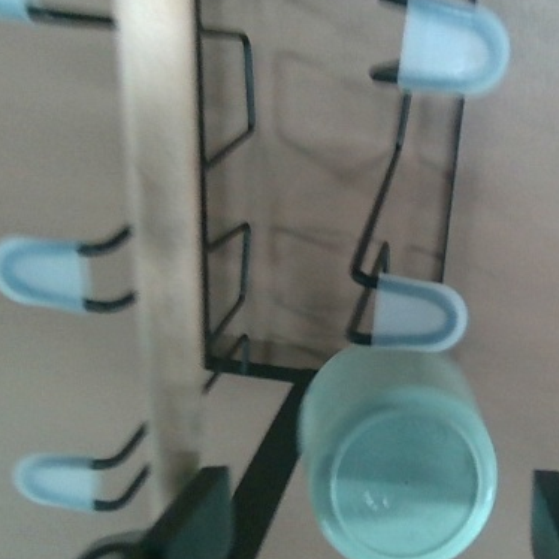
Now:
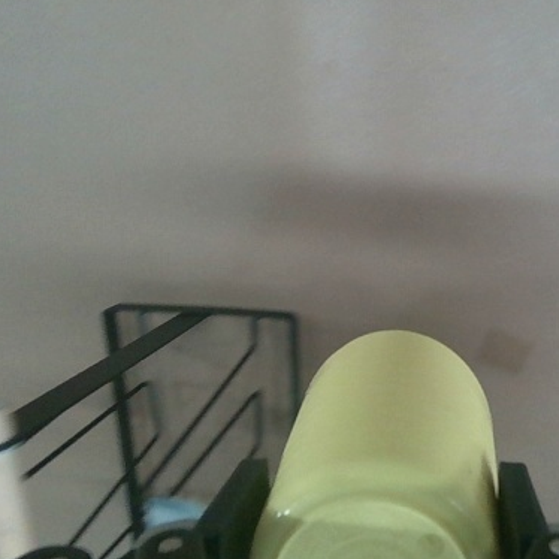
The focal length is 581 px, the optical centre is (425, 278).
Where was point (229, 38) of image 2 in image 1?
out of view
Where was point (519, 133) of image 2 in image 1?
out of view
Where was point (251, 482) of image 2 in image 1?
on the gripper
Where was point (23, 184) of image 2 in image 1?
out of view
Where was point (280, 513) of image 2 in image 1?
moved
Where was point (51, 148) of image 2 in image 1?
out of view
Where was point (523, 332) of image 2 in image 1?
out of view
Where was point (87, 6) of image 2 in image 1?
out of view
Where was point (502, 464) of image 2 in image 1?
on the gripper
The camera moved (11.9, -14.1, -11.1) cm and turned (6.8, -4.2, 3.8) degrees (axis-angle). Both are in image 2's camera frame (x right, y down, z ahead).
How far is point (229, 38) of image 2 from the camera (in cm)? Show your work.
Match in image 1: out of view, so can't triangulate
Depth ≈ 33.8 cm
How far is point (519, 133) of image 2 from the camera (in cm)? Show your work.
Match in image 1: out of view, so can't triangulate
Depth ≈ 33.4 cm
